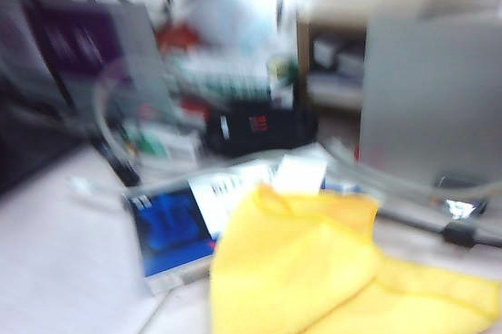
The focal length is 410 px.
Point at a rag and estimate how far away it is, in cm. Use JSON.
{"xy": [330, 295], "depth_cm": 26.7}
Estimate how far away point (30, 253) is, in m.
0.353
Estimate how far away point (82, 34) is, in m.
0.402
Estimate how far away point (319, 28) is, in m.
0.398
